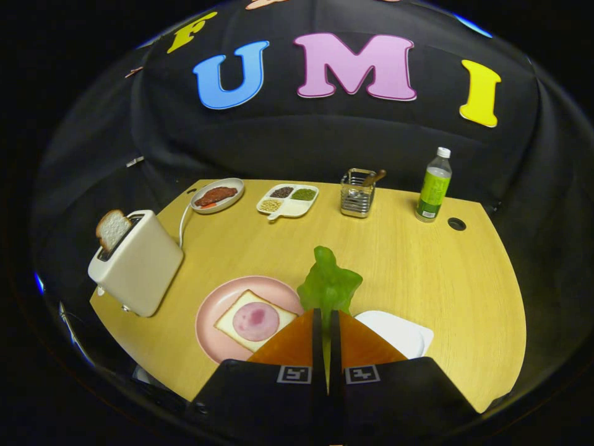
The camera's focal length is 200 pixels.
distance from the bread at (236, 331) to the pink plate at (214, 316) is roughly 6.4 cm
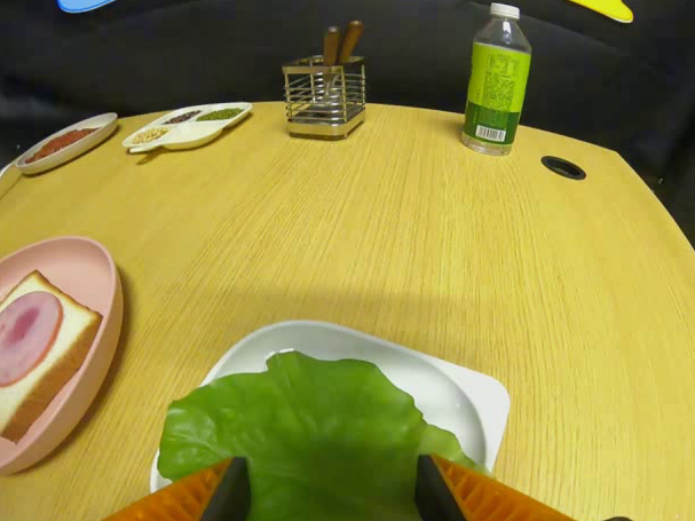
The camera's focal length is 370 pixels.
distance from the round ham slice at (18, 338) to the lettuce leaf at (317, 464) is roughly 20.4 cm
